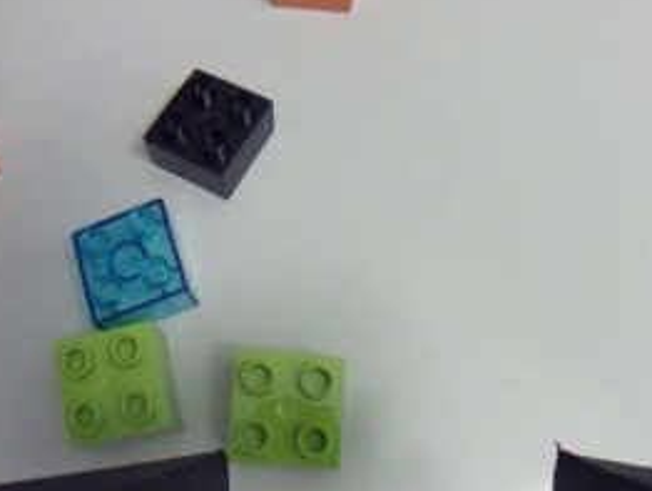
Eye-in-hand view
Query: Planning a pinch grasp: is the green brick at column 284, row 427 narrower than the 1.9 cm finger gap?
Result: Nope
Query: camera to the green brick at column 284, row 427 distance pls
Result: Approx. 150 mm
